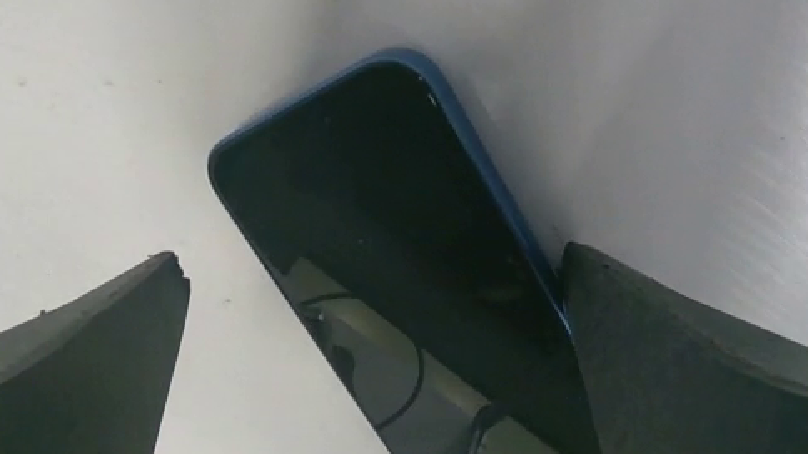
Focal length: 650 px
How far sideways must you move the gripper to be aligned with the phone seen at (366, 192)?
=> Left by 0.2 centimetres.
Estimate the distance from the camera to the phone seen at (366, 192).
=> 15.2 centimetres.
